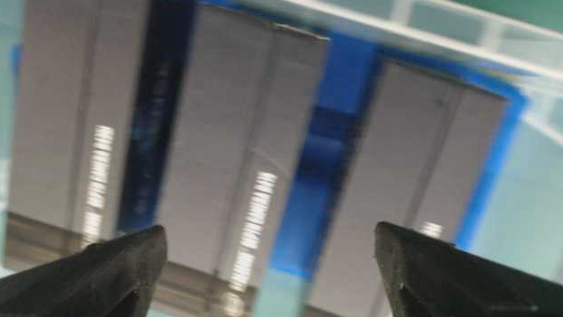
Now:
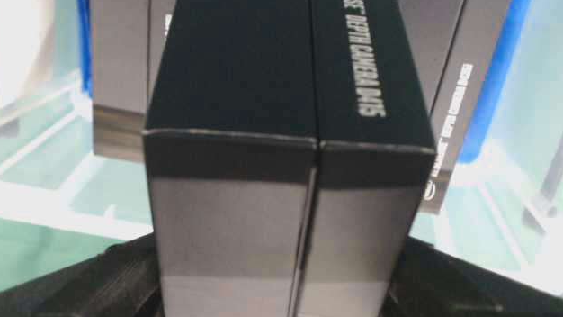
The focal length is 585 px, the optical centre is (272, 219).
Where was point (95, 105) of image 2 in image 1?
[11, 213]
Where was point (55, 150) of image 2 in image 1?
out of view
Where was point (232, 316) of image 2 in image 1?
out of view
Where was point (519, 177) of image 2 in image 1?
out of view
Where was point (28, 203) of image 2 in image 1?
out of view
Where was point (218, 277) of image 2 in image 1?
out of view
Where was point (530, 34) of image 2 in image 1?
[504, 188]
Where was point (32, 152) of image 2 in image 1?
out of view
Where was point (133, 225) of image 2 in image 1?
out of view
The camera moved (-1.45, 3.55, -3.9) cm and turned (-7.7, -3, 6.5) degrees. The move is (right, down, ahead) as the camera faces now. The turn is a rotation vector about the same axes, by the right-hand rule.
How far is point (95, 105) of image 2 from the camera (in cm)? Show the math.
In image 1: (11, 213)
Lens distortion: small
Without the rotation = (11, 213) rotated by (7.7, 3, -6.5) degrees = (42, 163)
Disparity in y = 163 - 105 = 58 px
Pixels from centre = 163 - 219 = -56 px
Depth = (focal length * move down - pixels from centre * move ahead) / disparity = (585 * 3.55 - (-56) * (-3.9)) / 58 = (2076.75 - 218.4) / 58 = 1858.35 / 58 = 32.0 cm
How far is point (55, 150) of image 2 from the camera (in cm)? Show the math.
In image 1: out of view, so can't triangulate
Depth ~ 35.7 cm
